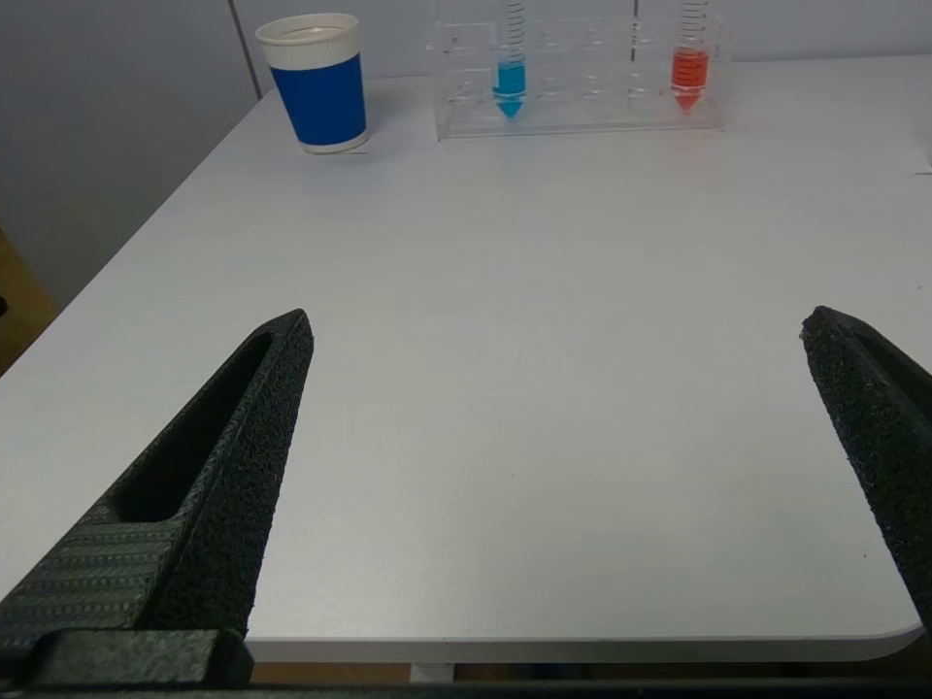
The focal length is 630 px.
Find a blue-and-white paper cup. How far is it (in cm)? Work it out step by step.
Position in the image: (310, 42)
Edge pixels: (278, 87), (361, 80)
Apparent size = √((361 - 278)² + (87 - 80)²) = 83 px
Real size ≈ 6.6 cm
Depth = focal length · real size / apparent size = 630 · 6.6 / 83 = 50.1 cm
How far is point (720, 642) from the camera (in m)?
0.208
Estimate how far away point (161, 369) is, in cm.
33.0
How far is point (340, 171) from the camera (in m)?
0.508
